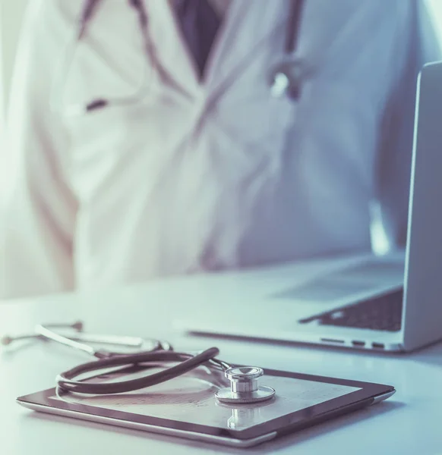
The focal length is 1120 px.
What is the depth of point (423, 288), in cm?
104.1
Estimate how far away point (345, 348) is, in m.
1.11
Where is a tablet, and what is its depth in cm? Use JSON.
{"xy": [208, 414], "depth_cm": 84.1}
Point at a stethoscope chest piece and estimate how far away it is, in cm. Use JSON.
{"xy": [244, 387], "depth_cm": 87.1}
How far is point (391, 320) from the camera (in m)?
1.15
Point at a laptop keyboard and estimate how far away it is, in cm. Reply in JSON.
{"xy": [366, 313], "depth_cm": 120.0}
